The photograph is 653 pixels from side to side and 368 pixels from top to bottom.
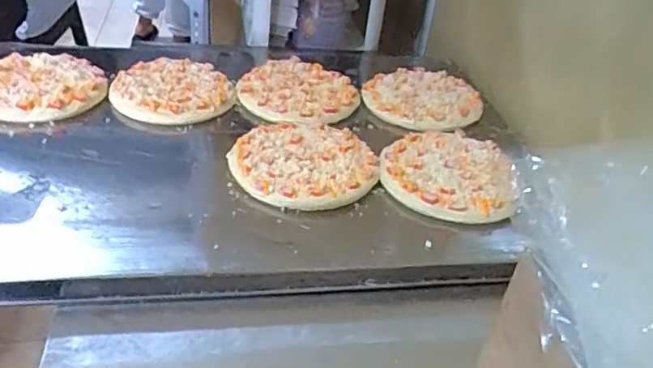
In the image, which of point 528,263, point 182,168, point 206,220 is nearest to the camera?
point 528,263

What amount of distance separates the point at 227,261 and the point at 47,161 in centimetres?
31.2

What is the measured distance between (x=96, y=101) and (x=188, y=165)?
0.196 meters

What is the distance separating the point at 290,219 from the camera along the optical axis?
28.64 inches

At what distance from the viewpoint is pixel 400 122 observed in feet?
3.020

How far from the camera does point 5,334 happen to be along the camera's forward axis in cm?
141.5

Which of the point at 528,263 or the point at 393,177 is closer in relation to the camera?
the point at 528,263

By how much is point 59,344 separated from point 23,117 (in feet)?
1.296

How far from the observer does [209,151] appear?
0.842m

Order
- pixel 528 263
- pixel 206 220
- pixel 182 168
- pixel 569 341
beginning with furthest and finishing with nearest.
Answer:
pixel 182 168 > pixel 206 220 > pixel 528 263 > pixel 569 341

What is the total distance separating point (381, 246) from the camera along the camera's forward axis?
0.691 metres

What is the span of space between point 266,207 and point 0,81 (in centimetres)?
46.6

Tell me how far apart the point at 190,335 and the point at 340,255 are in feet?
0.614

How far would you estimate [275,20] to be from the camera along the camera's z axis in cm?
126.2

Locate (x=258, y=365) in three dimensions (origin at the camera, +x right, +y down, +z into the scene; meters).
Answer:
(-0.065, 0.175, 0.552)

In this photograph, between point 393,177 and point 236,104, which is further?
point 236,104

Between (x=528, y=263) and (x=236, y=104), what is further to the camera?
(x=236, y=104)

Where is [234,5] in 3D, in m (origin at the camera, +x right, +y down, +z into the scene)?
(-0.260, -0.506, 1.620)

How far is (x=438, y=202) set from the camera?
29.38 inches

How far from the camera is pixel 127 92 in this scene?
0.894m

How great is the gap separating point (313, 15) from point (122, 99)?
1.647 feet

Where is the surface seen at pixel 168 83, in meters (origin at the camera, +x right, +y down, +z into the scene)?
(-0.255, -0.162, 0.926)

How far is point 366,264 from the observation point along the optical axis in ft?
2.148
